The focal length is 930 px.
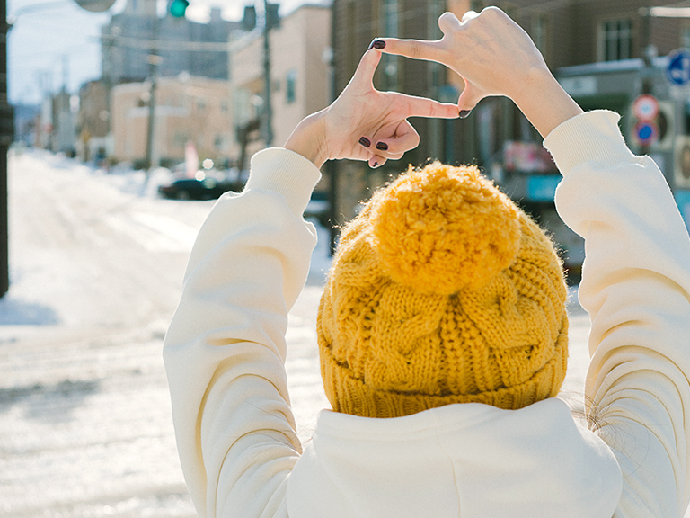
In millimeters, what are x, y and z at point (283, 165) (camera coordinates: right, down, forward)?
(-108, -165, 1683)

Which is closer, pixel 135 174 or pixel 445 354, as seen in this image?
pixel 445 354

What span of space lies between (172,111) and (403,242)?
8013 centimetres

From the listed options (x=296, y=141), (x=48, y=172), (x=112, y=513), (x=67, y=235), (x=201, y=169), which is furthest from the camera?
(x=48, y=172)

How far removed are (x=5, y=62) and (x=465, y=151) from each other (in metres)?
19.4

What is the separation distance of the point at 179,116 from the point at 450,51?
260ft

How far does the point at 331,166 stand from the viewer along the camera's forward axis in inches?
1427

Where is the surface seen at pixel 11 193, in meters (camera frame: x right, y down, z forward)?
(-17.45, -3.38, 50.92)

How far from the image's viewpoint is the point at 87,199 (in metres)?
46.9

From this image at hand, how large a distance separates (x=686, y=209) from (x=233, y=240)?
31791 mm

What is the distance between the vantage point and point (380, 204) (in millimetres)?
1182

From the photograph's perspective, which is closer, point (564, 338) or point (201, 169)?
point (564, 338)

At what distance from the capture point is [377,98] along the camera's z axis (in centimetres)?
176

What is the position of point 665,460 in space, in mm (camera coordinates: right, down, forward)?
(476, 300, 1335)

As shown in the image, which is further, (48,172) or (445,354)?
(48,172)

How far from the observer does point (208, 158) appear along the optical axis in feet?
244

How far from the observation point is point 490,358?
1139 millimetres

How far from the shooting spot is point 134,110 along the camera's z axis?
264 feet

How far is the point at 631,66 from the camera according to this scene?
3316cm

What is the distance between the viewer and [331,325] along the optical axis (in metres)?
1.24

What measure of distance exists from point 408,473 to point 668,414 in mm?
543

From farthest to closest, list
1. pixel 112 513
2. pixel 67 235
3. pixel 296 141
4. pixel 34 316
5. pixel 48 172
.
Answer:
pixel 48 172, pixel 67 235, pixel 34 316, pixel 112 513, pixel 296 141

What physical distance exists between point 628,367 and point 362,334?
543mm
